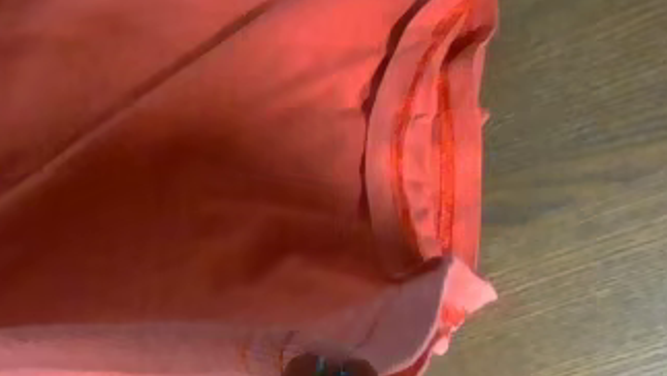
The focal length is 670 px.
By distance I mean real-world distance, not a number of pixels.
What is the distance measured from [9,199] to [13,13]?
10.2 cm

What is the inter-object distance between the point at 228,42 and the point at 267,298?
127mm

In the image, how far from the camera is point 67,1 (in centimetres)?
35.3

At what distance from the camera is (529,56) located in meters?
0.312

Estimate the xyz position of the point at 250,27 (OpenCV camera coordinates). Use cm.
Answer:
(-4.1, -8.0, 32.9)

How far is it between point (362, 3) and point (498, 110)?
0.083 m

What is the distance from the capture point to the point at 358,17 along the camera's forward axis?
321mm

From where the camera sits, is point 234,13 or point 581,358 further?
point 234,13

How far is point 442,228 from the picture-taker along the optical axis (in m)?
0.305

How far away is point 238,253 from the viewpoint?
32.0 centimetres

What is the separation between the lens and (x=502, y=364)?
30.4 cm

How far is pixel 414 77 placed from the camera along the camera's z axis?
310mm

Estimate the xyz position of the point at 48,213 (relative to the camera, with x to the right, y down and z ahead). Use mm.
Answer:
(-146, 13, 343)

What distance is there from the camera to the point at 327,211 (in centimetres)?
31.5

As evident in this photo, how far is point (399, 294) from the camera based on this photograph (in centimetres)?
29.9

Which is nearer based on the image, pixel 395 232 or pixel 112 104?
pixel 395 232

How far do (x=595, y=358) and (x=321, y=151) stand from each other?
15.2cm

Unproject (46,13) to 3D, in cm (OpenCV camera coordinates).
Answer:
(-15.5, -9.5, 35.4)

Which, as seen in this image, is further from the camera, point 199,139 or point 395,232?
point 199,139

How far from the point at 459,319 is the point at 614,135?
0.355 feet

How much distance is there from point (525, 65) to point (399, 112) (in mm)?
64
